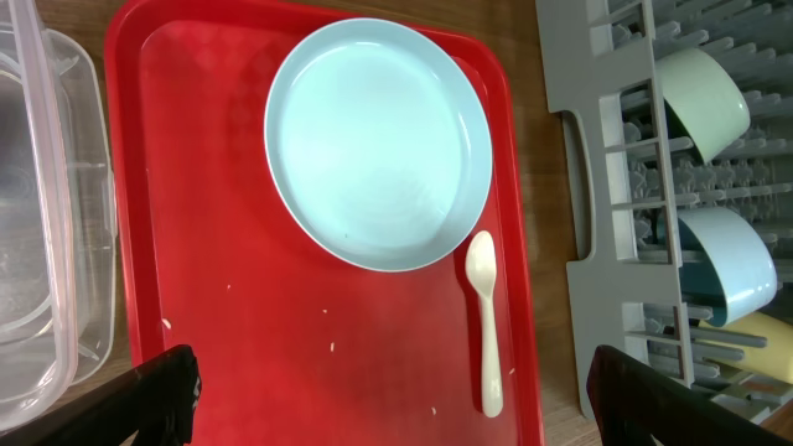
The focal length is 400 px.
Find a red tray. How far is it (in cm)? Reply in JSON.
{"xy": [263, 301], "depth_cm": 26.4}
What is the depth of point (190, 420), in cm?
9.3
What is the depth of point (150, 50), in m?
0.242
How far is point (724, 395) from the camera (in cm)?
40.7
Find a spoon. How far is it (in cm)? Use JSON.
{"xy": [480, 259], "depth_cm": 33.9}
